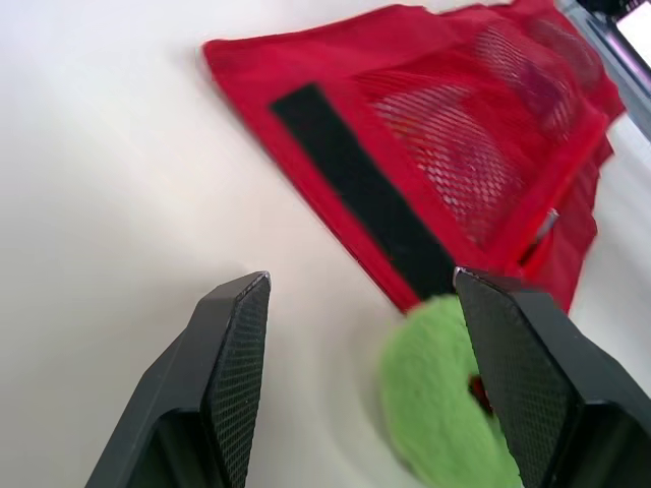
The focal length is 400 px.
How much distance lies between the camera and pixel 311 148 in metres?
0.145

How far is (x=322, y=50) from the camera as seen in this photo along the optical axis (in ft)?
0.565

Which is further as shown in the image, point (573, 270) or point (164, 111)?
point (573, 270)

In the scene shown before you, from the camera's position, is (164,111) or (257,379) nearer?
(257,379)

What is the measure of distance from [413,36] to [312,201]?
139 mm

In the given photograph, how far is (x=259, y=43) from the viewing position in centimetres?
15.3

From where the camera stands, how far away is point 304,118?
0.490 ft

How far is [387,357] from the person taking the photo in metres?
0.117

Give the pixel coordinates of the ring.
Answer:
(438, 392)

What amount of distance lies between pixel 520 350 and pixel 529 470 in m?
0.021

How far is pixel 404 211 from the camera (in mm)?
154

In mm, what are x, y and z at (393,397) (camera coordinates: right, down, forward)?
(18, 42, 111)

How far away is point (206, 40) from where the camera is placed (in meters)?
0.145

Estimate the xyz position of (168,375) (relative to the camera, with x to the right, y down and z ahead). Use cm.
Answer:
(-2.5, 2.0, 6.3)

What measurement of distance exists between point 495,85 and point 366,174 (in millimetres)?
138

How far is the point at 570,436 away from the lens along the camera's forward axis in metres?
0.060

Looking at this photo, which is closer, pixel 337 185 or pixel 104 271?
pixel 104 271

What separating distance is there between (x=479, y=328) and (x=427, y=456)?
0.138 feet
